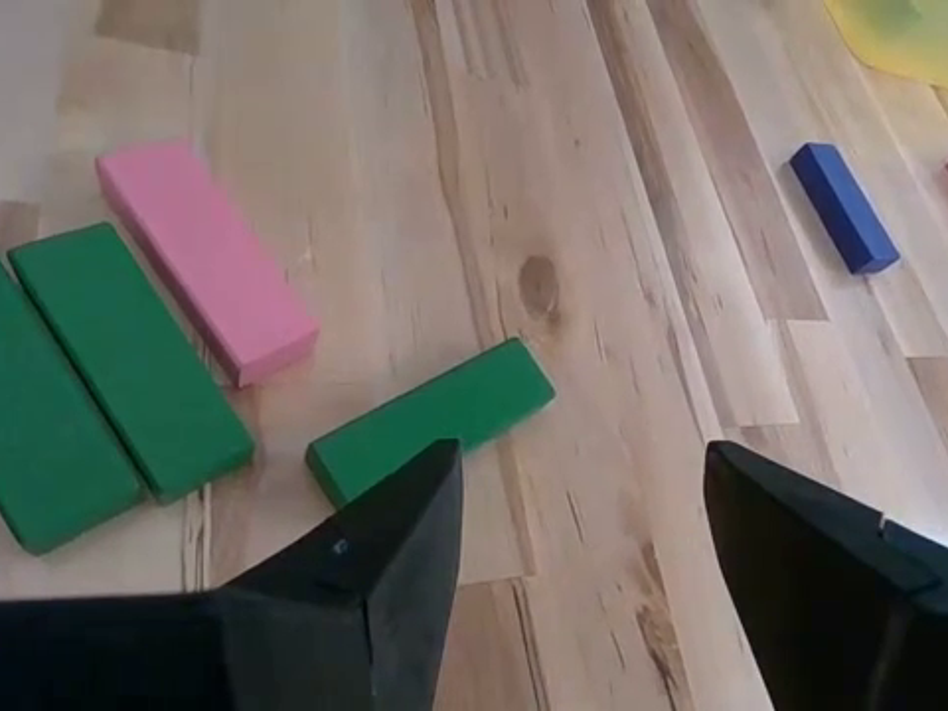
Input: Compute the lateral displacement of the pink block at (218, 269) from the center of the fingertips.
A) left by 10.1 cm B) right by 10.1 cm
Output: A) left by 10.1 cm
Input: Would you say the green block at (113, 324) is less than 32 cm from the gripper's fingertips?
A) Yes B) No
Output: A) Yes
Input: What's the approach distance from the fingertips to the blue block at (864, 243)?
A) 11.2 cm B) 22.7 cm C) 5.5 cm
Output: B) 22.7 cm
